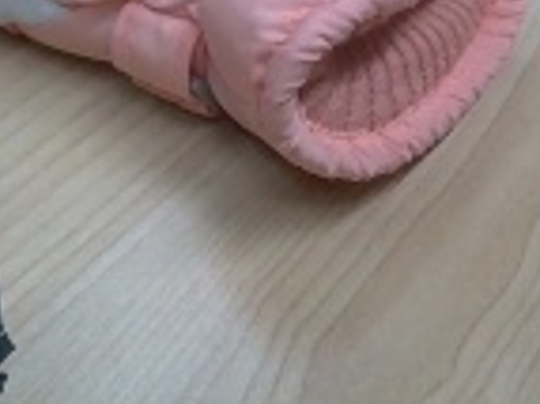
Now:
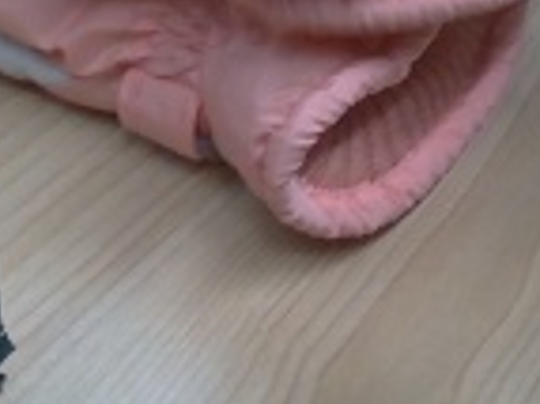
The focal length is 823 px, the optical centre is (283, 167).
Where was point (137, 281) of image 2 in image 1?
[123, 252]
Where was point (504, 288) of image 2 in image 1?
[501, 263]
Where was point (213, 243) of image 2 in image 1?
[202, 214]
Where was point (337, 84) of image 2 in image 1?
moved
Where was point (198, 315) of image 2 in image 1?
[186, 287]
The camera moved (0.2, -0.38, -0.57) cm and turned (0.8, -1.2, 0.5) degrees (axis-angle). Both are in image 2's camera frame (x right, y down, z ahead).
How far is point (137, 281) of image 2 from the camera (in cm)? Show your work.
In image 1: (123, 252)
Lens distortion: small
Corrected for the turn = (123, 252) rotated by (-0.8, 1.2, -0.5) degrees = (141, 265)
Disparity in y = 265 - 281 = -16 px
Pixels from centre = 265 - 167 = 98 px
Depth = (focal length * move down - pixels from centre * move ahead) / disparity = (823 * (-0.38) - 98 * (-0.57)) / (-16) = (-312.74 - (-55.86)) / (-16) = -256.88 / (-16) = 16.1 cm
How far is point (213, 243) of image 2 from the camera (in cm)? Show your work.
In image 1: (202, 214)
Lens distortion: small
Corrected for the turn = (202, 214) rotated by (-0.8, 1.2, -0.5) degrees = (220, 226)
Disparity in y = 226 - 243 = -17 px
Pixels from centre = 226 - 167 = 59 px
Depth = (focal length * move down - pixels from centre * move ahead) / disparity = (823 * (-0.38) - 59 * (-0.57)) / (-17) = (-312.74 - (-33.63)) / (-17) = -279.11 / (-17) = 16.4 cm
